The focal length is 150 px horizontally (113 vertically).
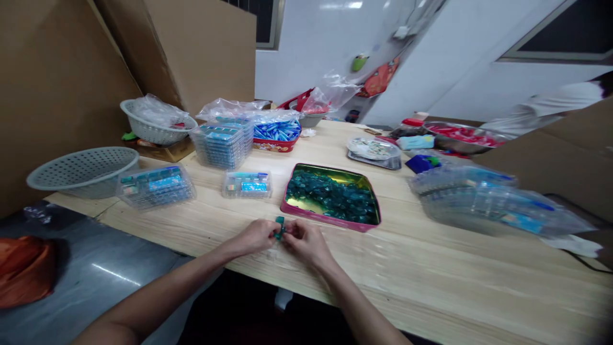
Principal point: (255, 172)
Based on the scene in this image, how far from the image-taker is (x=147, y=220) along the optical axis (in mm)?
395

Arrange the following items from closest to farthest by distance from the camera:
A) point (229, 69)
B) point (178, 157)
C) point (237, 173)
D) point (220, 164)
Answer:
point (237, 173), point (220, 164), point (178, 157), point (229, 69)

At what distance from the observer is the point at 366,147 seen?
0.753m

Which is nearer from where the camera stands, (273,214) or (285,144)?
(273,214)

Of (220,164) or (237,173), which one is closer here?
(237,173)

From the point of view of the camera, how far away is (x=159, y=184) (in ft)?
1.248

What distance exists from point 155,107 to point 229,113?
1.171 ft

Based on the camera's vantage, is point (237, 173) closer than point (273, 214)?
No

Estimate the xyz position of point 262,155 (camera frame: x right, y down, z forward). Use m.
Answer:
(0.032, -0.101, 0.672)

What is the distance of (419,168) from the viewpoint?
2.061 feet

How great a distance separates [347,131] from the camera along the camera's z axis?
0.970 metres

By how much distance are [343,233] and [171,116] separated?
73.0 centimetres

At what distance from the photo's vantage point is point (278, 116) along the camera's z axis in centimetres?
77.7

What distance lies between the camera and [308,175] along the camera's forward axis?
20.54 inches

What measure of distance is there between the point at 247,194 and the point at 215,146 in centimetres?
22.3

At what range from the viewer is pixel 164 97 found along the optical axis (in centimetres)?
62.1

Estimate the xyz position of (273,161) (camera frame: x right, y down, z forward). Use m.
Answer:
(0.077, -0.063, 0.635)

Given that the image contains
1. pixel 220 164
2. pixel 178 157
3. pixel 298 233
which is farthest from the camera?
pixel 178 157

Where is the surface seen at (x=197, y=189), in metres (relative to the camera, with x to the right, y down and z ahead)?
(-0.188, 0.073, 0.490)

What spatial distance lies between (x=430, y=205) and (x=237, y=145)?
0.661 meters

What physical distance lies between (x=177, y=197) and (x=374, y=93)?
6.353 feet

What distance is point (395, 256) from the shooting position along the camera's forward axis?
34.9 cm

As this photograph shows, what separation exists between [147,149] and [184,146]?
138 mm
